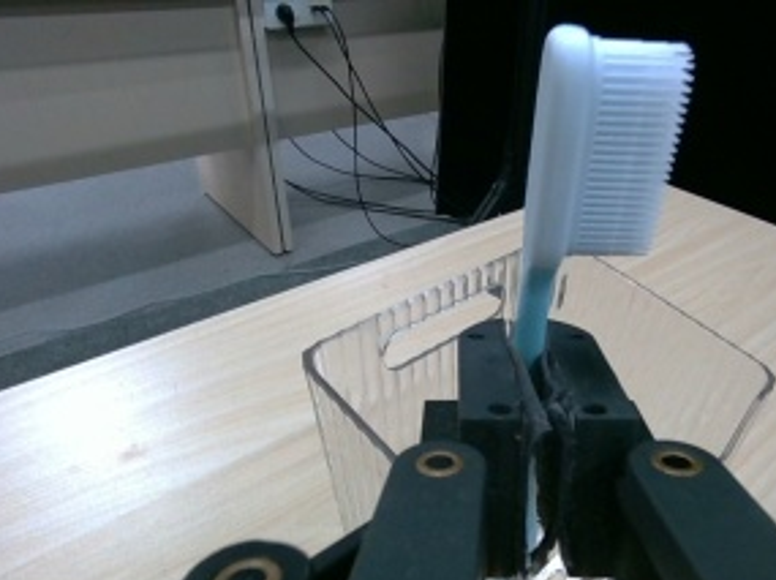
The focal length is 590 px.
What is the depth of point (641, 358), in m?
0.205
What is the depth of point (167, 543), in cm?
23.0
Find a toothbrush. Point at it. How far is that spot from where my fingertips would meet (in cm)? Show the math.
Where the fingertips would meet: at (524, 366), depth ≈ 11.4 cm
Toothbrush: at (592, 151), depth ≈ 8.2 cm
Ahead = object depth - fingertip depth = 8.2 - 11.4 = -3.2 cm
Right of the fingertips ≈ 0.7 cm
Down from the fingertips ≈ -3.2 cm
Distance = √(ahead² + right² + down²) = √((-3.2)² + 0.7² + (-3.2)²) = 4.6 cm
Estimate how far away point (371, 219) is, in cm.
168.9
